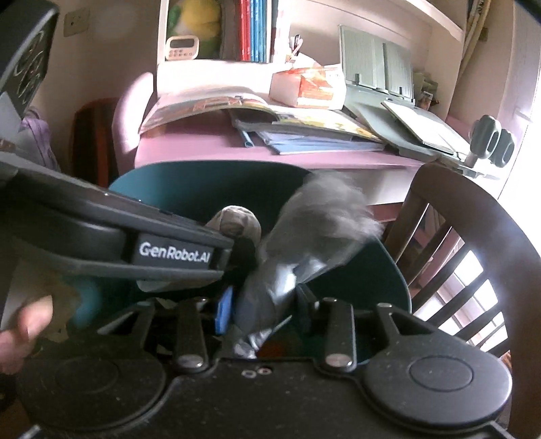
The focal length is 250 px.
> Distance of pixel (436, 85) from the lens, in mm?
The camera is 792mm from pixel (436, 85).
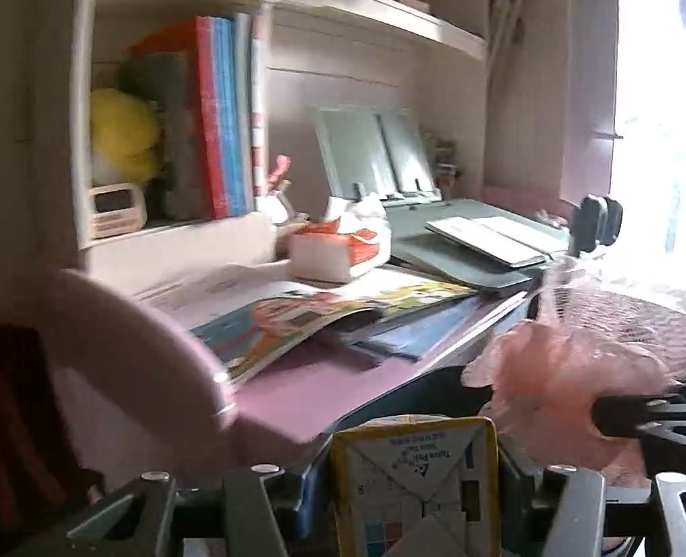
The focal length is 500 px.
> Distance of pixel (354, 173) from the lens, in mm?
The camera is 992mm from pixel (354, 173).
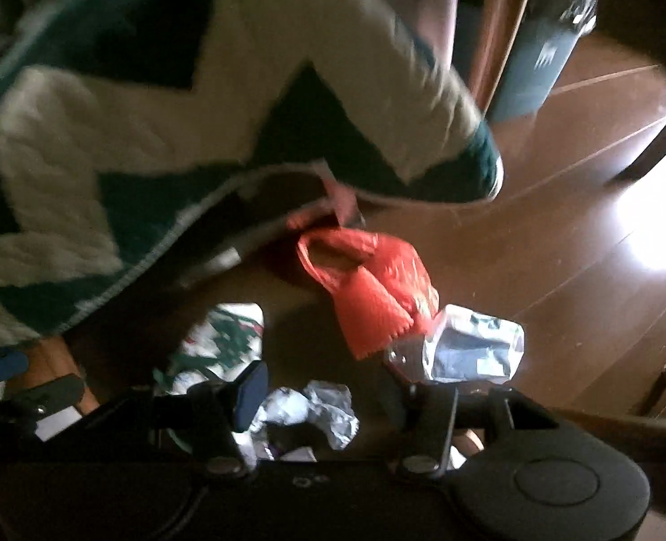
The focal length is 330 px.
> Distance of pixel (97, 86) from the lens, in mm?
The camera is 115mm from pixel (97, 86).
